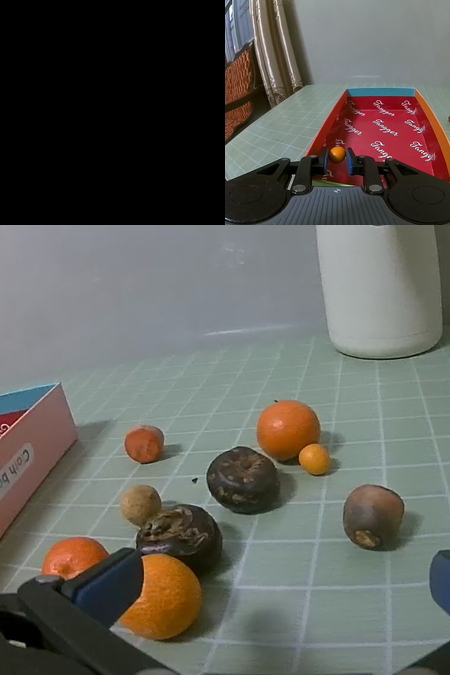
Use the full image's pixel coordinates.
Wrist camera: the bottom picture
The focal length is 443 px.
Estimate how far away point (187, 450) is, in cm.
34.6
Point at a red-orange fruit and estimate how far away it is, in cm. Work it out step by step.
Pixel: (145, 443)
Edges: (143, 424), (143, 464)
Apparent size = 464 - 424 = 40 px
Real size ≈ 3.0 cm
Distance from the camera = focal length × real size / apparent size = 443 × 3.0 / 40 = 33.2 cm
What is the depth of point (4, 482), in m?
0.284
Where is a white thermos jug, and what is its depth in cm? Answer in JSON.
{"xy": [377, 241], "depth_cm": 38.6}
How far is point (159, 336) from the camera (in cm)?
63.0
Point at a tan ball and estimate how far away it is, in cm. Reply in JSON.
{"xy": [140, 503], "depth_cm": 25.4}
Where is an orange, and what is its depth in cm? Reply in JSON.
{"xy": [162, 598], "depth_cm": 17.4}
